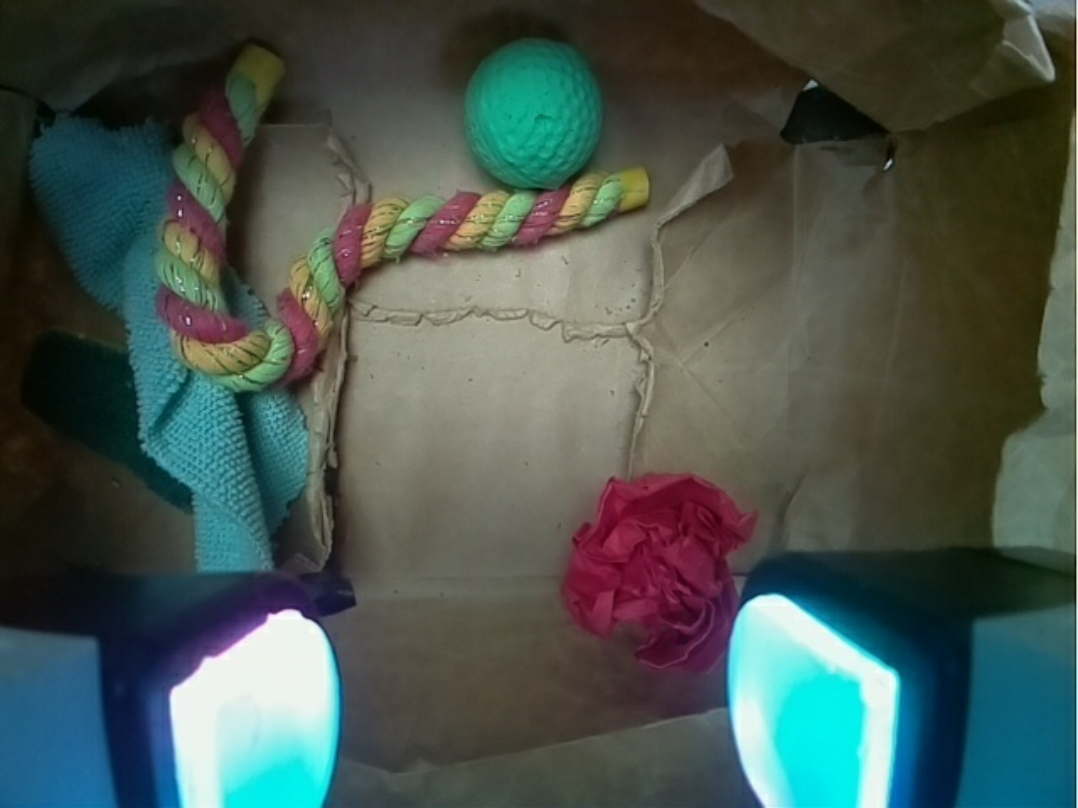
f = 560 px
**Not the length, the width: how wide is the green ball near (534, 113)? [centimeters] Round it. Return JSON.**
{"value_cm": 4}

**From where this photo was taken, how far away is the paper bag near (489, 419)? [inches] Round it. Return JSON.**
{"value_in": 8}

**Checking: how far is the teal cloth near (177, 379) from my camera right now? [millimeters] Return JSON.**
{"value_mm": 154}

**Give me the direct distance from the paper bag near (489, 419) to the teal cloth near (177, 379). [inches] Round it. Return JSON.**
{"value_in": 4}

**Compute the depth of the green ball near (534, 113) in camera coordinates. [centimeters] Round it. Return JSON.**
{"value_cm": 16}

